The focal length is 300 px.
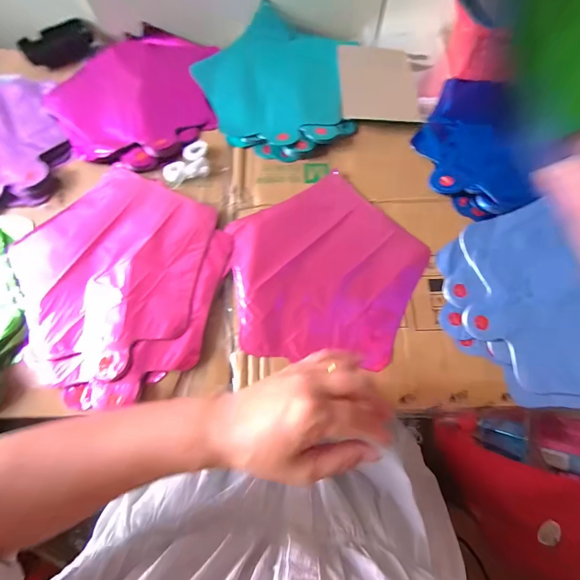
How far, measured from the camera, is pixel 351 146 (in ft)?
1.375

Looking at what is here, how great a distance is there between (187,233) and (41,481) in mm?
263

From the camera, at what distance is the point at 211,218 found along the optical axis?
0.374m

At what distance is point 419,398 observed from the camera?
0.315 meters

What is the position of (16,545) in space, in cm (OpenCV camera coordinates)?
(-18.1, 16.9, 19.7)

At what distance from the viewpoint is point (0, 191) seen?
15.55 inches

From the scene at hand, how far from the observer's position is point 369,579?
0.216 metres

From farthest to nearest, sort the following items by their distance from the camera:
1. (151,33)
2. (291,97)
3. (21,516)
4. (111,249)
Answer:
1. (151,33)
2. (291,97)
3. (111,249)
4. (21,516)

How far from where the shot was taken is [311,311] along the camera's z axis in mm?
341

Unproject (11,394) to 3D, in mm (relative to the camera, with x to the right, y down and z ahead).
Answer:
(-295, 111, 317)

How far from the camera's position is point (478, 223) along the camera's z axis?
360 millimetres

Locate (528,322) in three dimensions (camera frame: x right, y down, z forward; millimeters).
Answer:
(253, 35, 318)

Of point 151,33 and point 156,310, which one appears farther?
point 151,33

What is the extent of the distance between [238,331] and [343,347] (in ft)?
0.388

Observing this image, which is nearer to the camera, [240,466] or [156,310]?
[240,466]

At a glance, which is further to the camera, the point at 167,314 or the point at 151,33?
the point at 151,33

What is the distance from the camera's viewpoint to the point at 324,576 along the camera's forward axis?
209 millimetres

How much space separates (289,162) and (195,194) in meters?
0.132

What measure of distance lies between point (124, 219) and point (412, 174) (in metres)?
0.378

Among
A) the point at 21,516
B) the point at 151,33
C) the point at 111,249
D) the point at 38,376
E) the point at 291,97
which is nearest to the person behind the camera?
the point at 21,516

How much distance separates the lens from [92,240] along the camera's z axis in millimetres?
360

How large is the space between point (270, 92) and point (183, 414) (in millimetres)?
449

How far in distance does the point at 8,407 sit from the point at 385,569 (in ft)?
1.279
